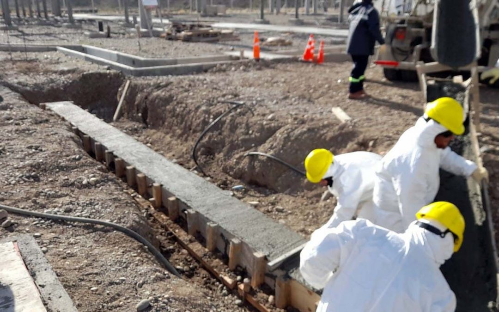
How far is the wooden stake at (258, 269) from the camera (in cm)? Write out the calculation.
Opposite edges: (260, 251), (257, 287)
Real size ≈ 37.0 cm
Size in the image = √((260 - 257)² + (287 - 251)²) = 36 px
Focal length ≈ 430 px
Depth = focal length × real size / size in the image = 430 × 37.0 / 36 = 441.9 cm
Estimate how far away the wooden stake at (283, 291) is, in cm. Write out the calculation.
Opposite edges: (282, 274), (282, 308)
Real size ≈ 32.5 cm
Size in the image = 308 - 274 = 34 px
Depth = focal length × real size / size in the image = 430 × 32.5 / 34 = 411.0 cm
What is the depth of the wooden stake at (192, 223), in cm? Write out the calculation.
Opposite edges: (191, 209), (193, 235)
Real size ≈ 31.9 cm
Size in the image = √((193 - 191)² + (235 - 209)²) = 26 px
Depth = focal length × real size / size in the image = 430 × 31.9 / 26 = 527.6 cm
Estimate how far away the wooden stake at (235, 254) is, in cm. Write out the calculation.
Opposite edges: (236, 238), (232, 269)
Real size ≈ 34.0 cm
Size in the image = √((236 - 232)² + (269 - 238)²) = 31 px
Depth = focal length × real size / size in the image = 430 × 34.0 / 31 = 471.6 cm
